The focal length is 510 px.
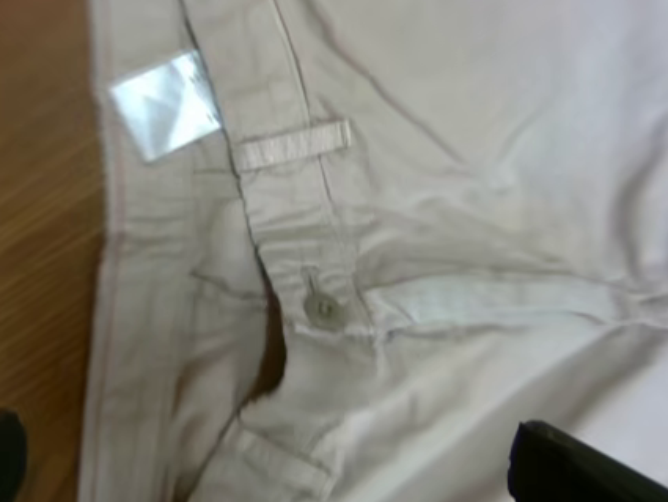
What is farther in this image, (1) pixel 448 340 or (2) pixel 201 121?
(1) pixel 448 340

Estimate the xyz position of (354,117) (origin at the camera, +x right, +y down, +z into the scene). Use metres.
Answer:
(0.009, -0.065, 0.252)

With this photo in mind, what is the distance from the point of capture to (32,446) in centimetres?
22.7

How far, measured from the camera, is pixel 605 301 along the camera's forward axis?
0.930 ft

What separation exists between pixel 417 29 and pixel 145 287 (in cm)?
18.2

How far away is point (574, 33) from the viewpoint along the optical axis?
10.74 inches

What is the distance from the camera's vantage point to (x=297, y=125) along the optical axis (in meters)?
0.246

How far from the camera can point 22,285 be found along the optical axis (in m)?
0.223

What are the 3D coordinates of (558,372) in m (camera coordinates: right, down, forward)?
(0.116, 0.063, 0.280)

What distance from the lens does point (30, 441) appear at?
227 mm

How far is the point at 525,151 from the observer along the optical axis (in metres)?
0.270

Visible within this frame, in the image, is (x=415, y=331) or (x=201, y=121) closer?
(x=201, y=121)

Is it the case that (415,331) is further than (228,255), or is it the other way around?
(415,331)

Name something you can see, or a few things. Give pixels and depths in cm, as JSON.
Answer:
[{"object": "white label", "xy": [167, 103], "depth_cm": 23.3}, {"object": "button", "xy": [319, 307], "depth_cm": 25.2}]

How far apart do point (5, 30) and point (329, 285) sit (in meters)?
0.192

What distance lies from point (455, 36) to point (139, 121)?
0.522 ft

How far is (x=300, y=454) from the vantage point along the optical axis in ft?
0.833

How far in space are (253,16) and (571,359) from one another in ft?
0.773
